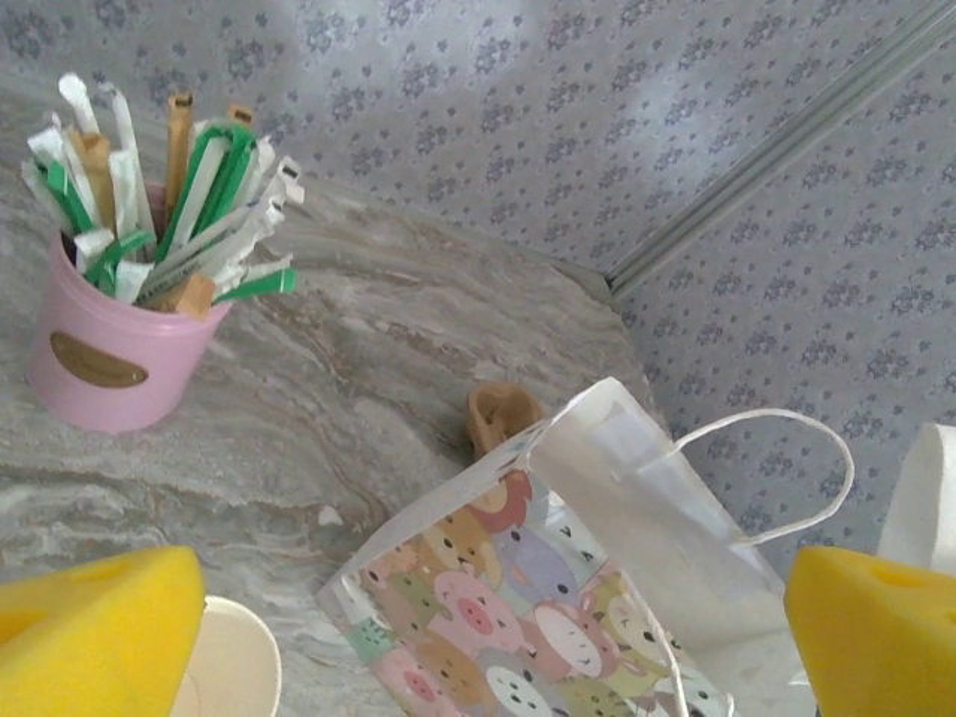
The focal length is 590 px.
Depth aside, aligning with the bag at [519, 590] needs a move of 0.015m right and 0.181m down.
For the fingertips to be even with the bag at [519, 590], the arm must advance 0.166m.
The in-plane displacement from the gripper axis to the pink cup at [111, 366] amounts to 0.239m left and 0.089m down.
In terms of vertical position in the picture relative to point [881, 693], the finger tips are further up.
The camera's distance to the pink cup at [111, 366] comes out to 0.364m.
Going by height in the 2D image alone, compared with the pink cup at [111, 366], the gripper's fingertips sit lower.
